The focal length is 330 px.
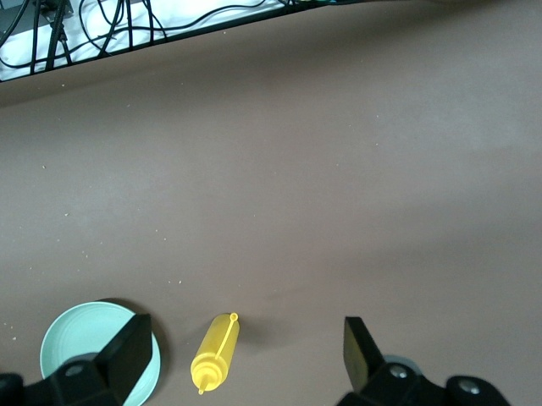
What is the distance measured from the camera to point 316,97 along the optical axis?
53.5 cm

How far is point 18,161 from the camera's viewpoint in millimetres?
547

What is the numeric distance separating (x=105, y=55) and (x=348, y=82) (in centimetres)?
40.5

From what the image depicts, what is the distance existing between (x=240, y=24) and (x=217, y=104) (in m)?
0.136

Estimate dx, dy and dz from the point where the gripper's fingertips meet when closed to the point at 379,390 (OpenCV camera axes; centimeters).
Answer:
(4.2, -0.5, -6.8)

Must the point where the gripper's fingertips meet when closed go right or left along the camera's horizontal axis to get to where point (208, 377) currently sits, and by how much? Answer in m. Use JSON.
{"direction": "left", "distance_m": 0.069}

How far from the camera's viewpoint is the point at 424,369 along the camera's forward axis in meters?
0.552

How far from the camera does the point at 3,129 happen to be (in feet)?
1.787

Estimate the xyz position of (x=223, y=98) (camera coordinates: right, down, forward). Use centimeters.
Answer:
(-8.1, -17.4, 53.7)

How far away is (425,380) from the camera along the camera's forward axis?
0.106 metres

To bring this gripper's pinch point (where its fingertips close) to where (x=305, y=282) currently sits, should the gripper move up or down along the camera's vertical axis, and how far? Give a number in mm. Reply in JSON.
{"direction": "down", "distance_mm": 70}

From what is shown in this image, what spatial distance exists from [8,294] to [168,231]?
0.987ft

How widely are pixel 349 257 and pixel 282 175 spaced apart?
0.578ft

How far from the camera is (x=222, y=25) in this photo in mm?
535

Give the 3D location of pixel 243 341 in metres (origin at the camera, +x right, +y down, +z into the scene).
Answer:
(-0.050, 0.233, 0.555)

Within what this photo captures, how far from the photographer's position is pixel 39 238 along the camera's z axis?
21.72 inches

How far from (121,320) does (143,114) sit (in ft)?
1.142

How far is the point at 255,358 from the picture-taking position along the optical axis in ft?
1.824

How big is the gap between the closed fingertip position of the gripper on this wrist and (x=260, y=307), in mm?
405

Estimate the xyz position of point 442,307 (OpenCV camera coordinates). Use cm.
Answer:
(28.5, 17.3, 54.7)

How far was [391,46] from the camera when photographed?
530 mm

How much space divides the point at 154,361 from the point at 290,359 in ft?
0.748
